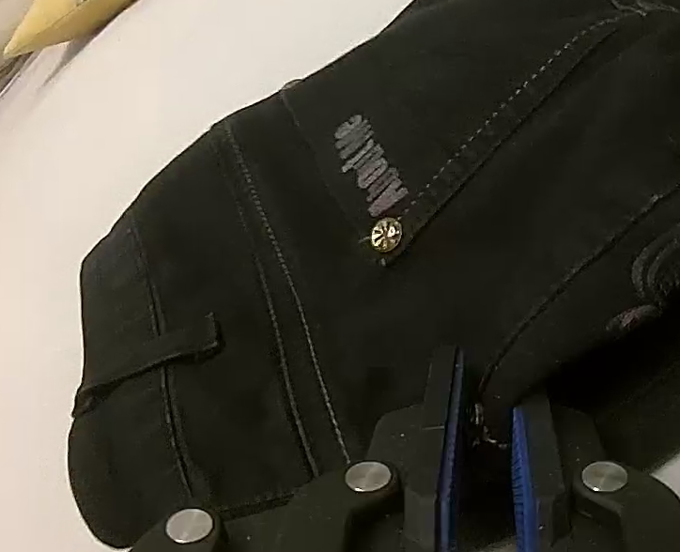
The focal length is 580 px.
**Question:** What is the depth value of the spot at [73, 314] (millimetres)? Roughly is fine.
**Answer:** 425 millimeters.

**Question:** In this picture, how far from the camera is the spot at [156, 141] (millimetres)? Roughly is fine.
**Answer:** 505 millimeters.

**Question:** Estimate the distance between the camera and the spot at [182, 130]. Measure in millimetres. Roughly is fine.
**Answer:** 484 millimeters.

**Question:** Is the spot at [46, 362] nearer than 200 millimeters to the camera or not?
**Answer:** No.

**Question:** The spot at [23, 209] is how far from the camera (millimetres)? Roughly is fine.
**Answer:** 642 millimeters.

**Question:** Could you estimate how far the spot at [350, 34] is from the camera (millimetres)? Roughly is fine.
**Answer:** 421 millimeters.

